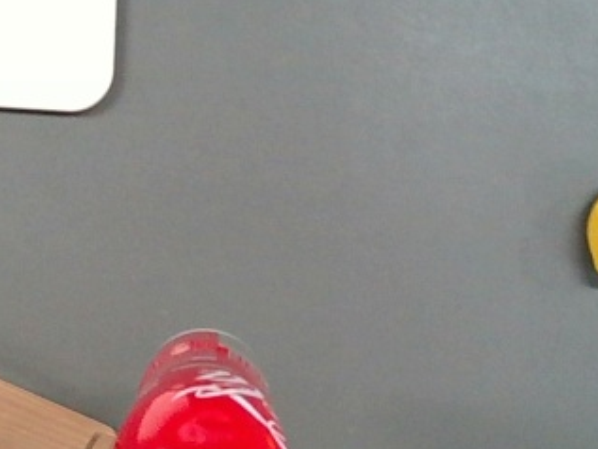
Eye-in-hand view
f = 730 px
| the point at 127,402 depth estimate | 24 inches |
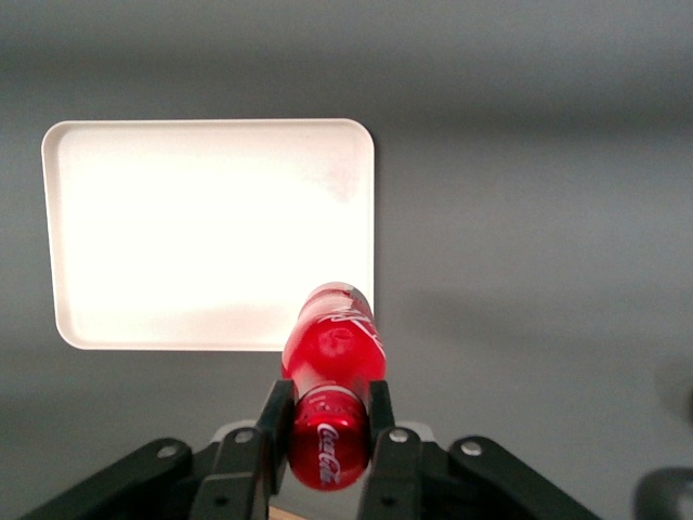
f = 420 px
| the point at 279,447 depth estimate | 5 inches |
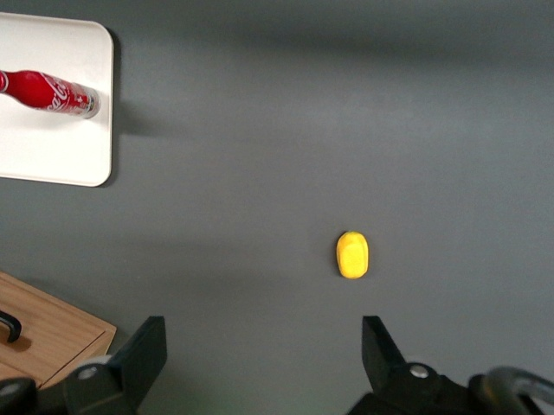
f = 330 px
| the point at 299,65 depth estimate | 21 inches |
